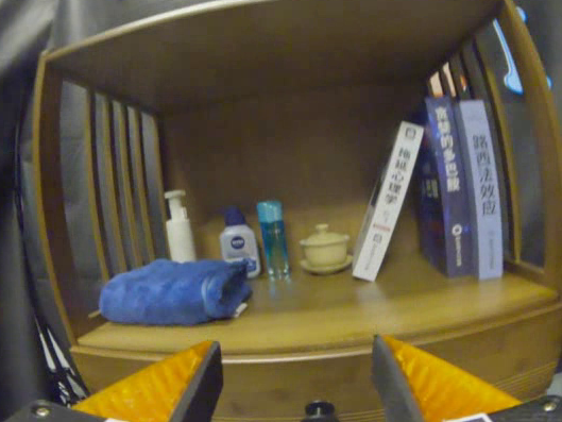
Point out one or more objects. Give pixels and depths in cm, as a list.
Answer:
- countertop (356, 309): 35.7 cm
- rolled blue towel (173, 291): 36.2 cm
- white pump bottle (177, 226): 55.9 cm
- small white bottle (239, 239): 57.1 cm
- saucer (326, 269): 52.0 cm

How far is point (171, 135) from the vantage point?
25.35 inches

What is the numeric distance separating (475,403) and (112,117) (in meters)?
0.569

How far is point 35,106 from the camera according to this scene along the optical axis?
1.022 feet

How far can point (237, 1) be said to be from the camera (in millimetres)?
294

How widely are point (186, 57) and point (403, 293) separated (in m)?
0.435

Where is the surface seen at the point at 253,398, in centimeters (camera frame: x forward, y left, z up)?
(27.9, 2.8, -19.8)

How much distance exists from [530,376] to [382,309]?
0.632 ft

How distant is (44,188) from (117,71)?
21.0 cm

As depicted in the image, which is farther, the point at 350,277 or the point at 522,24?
the point at 350,277

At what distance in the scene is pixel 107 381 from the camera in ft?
0.995

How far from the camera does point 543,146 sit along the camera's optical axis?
27.8cm

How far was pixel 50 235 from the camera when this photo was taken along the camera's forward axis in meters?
0.315

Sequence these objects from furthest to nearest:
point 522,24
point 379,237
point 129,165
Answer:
1. point 129,165
2. point 379,237
3. point 522,24

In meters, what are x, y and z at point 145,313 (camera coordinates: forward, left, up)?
(0.358, 0.155, -0.131)

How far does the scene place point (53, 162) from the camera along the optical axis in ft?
1.094

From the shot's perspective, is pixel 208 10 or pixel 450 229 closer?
pixel 208 10

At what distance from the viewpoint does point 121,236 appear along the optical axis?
0.473 meters
